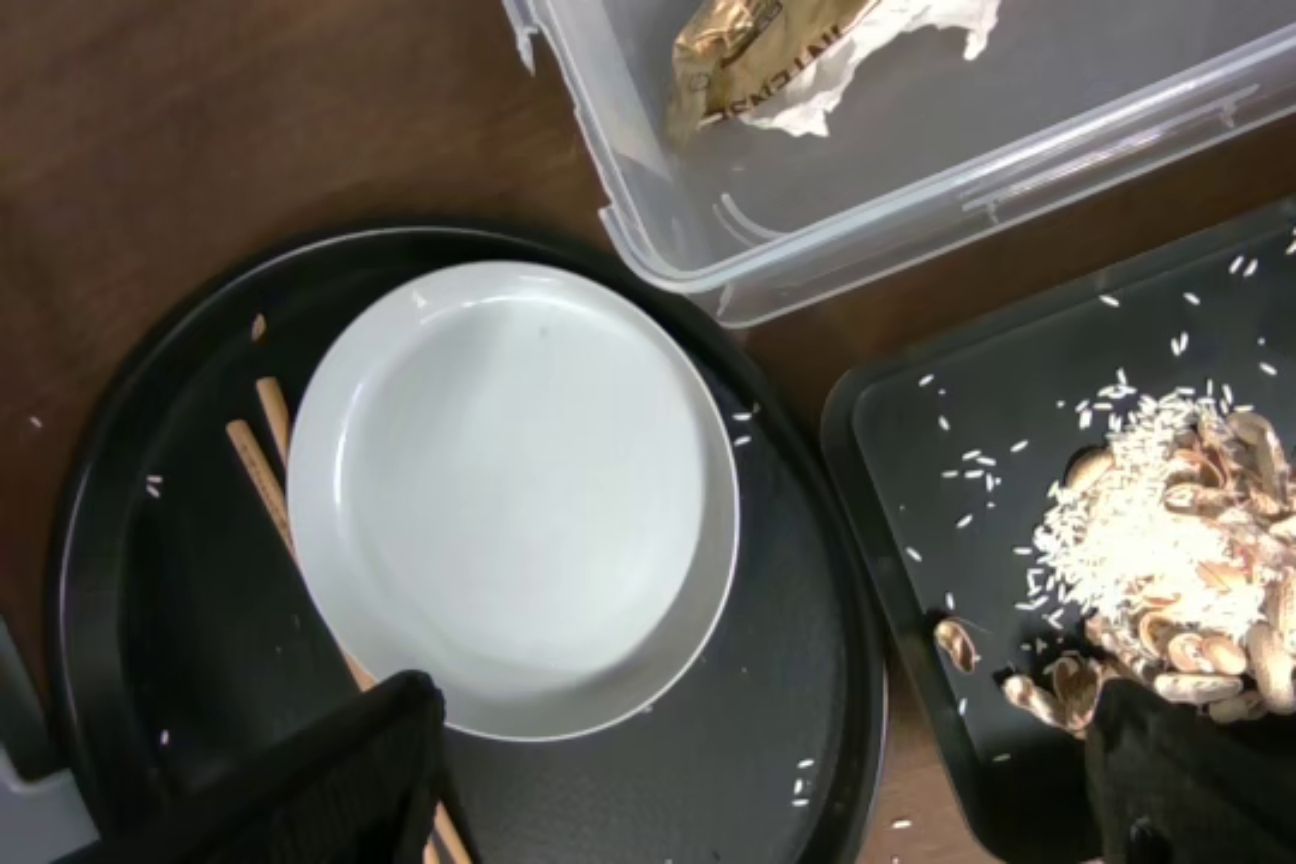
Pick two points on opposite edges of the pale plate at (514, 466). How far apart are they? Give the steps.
Actual span ≈ 18.4 cm
Edge pixels: (317, 369), (712, 625)
Apparent span = sqrt((712 - 317)^2 + (625 - 369)^2) = 471 px
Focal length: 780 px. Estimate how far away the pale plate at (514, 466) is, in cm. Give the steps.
Depth = focal length * actual span / apparent span = 780 * 18.4 / 471 = 30.5 cm
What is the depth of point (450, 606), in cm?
32.7
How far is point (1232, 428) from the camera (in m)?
0.28
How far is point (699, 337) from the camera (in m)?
0.29
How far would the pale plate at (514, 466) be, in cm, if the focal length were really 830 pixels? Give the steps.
Depth = focal length * actual span / apparent span = 830 * 18.4 / 471 = 32.4 cm
